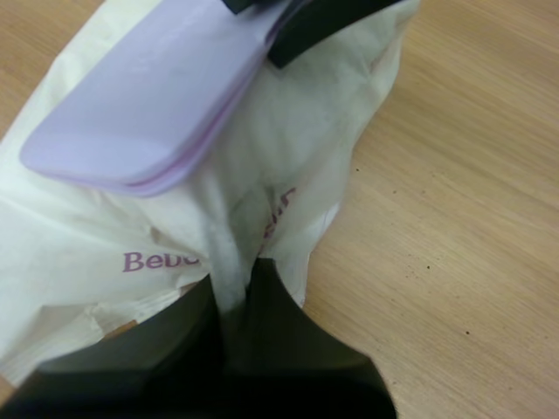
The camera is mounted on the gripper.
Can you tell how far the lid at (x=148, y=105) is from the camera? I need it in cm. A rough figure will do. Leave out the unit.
9
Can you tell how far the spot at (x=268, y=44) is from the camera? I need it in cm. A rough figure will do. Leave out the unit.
9
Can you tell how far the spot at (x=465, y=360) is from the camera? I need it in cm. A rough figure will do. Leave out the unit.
15
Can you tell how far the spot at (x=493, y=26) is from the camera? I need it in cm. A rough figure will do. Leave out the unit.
26
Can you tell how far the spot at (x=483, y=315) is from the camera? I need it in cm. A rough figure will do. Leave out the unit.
16
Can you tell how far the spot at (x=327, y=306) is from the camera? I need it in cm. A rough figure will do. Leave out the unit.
15
